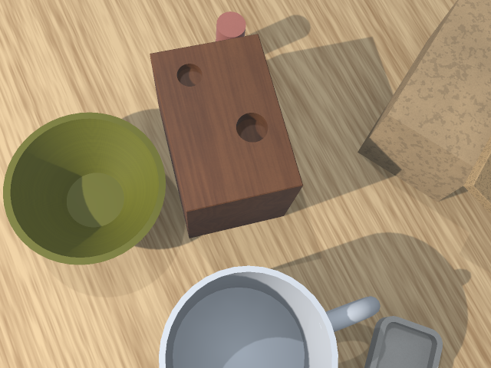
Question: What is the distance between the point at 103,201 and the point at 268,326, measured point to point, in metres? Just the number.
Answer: 0.130

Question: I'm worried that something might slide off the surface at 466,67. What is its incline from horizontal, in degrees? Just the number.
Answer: 0

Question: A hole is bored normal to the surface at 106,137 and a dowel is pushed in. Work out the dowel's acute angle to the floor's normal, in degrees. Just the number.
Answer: 53

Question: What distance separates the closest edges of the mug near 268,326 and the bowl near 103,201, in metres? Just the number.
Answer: 0.043

